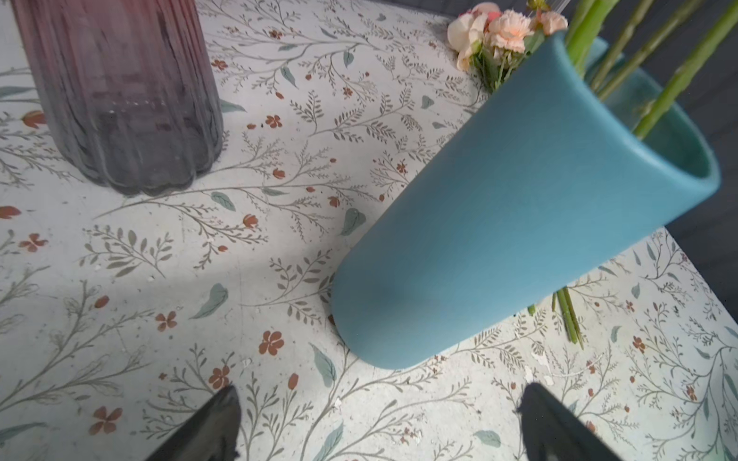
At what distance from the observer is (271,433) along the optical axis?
0.676 ft

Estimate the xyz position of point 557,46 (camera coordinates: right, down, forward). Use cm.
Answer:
(5.7, -5.2, 9.3)

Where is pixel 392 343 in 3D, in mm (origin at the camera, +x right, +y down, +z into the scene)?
(15, 65, 199)

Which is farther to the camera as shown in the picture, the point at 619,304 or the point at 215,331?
the point at 619,304

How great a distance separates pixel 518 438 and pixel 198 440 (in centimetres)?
27.4

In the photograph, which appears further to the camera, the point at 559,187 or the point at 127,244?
the point at 127,244

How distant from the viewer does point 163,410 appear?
193mm

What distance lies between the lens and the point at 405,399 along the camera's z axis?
0.802 ft

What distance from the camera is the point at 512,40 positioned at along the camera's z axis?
45.7 centimetres

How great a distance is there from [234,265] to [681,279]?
24.08 inches

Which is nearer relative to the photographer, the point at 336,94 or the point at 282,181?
the point at 282,181

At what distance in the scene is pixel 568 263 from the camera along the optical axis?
0.368 ft

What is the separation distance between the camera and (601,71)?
0.385ft

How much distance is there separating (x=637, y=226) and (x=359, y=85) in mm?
353

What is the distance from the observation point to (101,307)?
0.204 metres

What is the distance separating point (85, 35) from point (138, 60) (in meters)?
0.021

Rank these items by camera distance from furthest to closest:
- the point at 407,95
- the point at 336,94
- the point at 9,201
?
the point at 407,95 → the point at 336,94 → the point at 9,201

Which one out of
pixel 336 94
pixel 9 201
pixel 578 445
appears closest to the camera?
pixel 578 445

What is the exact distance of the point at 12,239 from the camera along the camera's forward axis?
0.665ft

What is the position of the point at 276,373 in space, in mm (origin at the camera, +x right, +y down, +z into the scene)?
(-63, 91, 222)

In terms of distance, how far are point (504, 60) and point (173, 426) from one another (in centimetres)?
55.1

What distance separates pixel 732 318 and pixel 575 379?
0.382m

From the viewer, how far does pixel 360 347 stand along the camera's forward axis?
22.6 cm
